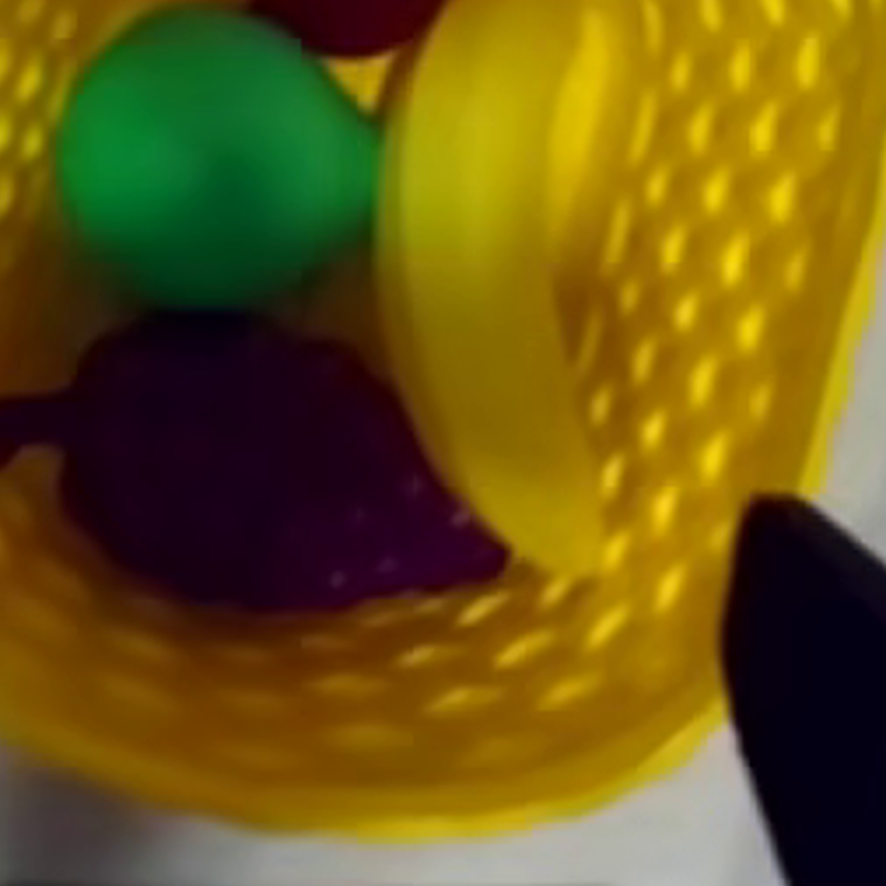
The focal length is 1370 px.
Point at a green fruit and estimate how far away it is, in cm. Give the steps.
Pixel: (215, 141)
Edges: (107, 47), (308, 275)
Size in pixels = sqrt((308 - 107)^2 + (275 - 47)^2) = 304 px
Physical size: about 6.2 cm
Depth = focal length * physical size / size in pixels = 1370 * 6.2 / 304 = 27.9 cm
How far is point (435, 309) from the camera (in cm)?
27.5
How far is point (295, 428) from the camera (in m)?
0.285
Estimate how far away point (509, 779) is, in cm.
24.6
